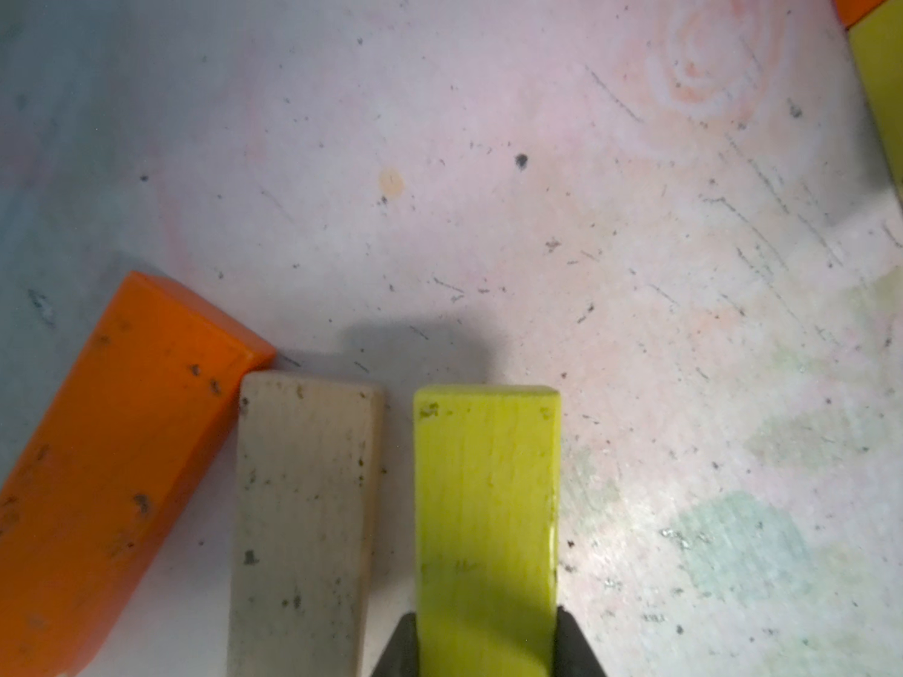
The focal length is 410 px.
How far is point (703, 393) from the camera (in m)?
0.110
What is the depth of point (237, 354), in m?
0.085
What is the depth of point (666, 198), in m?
0.103
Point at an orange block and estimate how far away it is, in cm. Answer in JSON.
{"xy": [94, 479], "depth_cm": 8.4}
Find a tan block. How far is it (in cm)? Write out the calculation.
Pixel: (299, 533)
Edge pixels: (233, 547), (371, 555)
Size in pixels = √((371 − 233)² + (555 − 547)²) = 138 px
Physical size ≈ 2.9 cm
Depth = focal length × physical size / size in pixels = 410 × 2.9 / 138 = 8.6 cm
